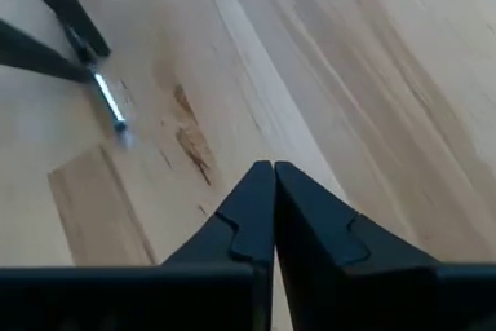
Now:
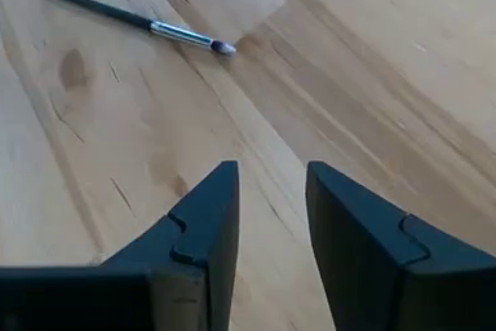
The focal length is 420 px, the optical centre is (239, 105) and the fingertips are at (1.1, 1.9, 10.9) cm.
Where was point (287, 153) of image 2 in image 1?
[275, 79]
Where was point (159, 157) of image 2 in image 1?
[163, 63]
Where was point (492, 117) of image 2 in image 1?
[458, 76]
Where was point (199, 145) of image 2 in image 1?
[201, 59]
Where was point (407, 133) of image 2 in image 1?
[383, 80]
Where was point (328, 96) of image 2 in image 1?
[321, 31]
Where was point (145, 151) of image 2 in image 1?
[150, 56]
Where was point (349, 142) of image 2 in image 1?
[331, 78]
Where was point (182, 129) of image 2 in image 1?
[185, 39]
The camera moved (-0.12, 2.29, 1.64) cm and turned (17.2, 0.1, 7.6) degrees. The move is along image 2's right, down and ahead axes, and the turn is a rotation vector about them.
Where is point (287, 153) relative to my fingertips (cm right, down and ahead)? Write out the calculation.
Match in image 1: (275, 79)
Lens distortion: small
With the camera's turn undone = (275, 79) rotated by (-17.2, -0.1, -7.6) degrees = (280, 202)
Shift in y = 202 - 153 = 49 px
Pixels from centre = 202 - 105 = 97 px
Depth = (focal length · move down - pixels from centre · move ahead) / shift = (420 · 2.29 - 97 · 1.64) / 49 = (961.8 - 159.08) / 49 = 802.72 / 49 = 16.4 cm
Right of the camera = (x - centre x) · depth / focal length = (287 - 239) · 16.4 / 420 = 1.9 cm
Down from the camera = (y - centre y) · depth / focal length = (153 - 105) · 16.4 / 420 = 1.9 cm
Offset = (right, down, depth) - fingertips = (1.9, 1.9, 16.4) - (1.1, 1.9, 10.9) = (0.8, 0.0, 5.5) cm
Between the fingers? no
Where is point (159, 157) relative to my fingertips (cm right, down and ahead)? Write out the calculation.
Match in image 1: (163, 63)
Lens distortion: small
With the camera's turn undone = (163, 63) rotated by (-17.2, -0.1, -7.6) degrees = (164, 201)
Shift in y = 201 - 157 = 44 px
Pixels from centre = 201 - 105 = 96 px
Depth = (focal length · move down - pixels from centre · move ahead) / shift = (420 · 2.29 - 96 · 1.64) / 44 = (961.8 - 157.44) / 44 = 804.36 / 44 = 18.3 cm
Right of the camera = (x - centre x) · depth / focal length = (159 - 239) · 18.3 / 420 = -3.5 cm
Down from the camera = (y - centre y) · depth / focal length = (157 - 105) · 18.3 / 420 = 2.3 cm
Offset = (right, down, depth) - fingertips = (-3.5, 2.3, 18.3) - (1.1, 1.9, 10.9) = (-4.6, 0.4, 7.4) cm
Between the fingers? no
